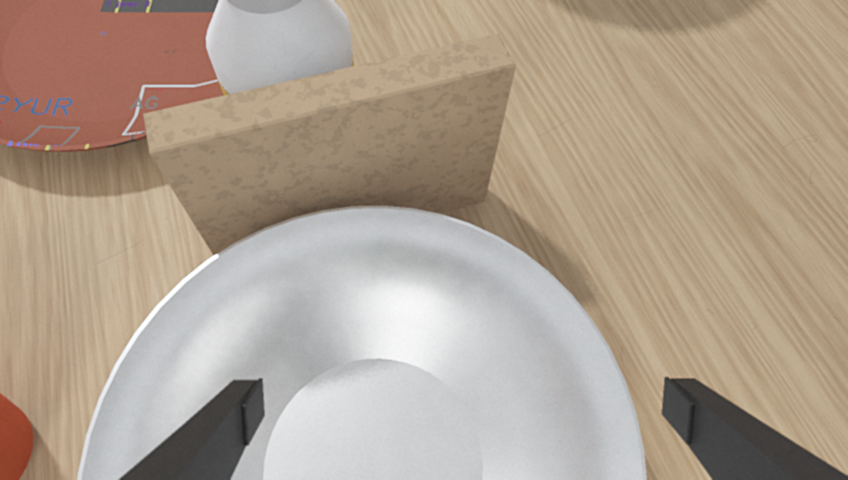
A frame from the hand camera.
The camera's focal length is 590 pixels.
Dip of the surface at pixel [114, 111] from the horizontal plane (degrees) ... 0
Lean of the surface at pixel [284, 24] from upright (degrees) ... 30
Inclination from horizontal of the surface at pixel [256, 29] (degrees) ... 60
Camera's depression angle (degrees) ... 62
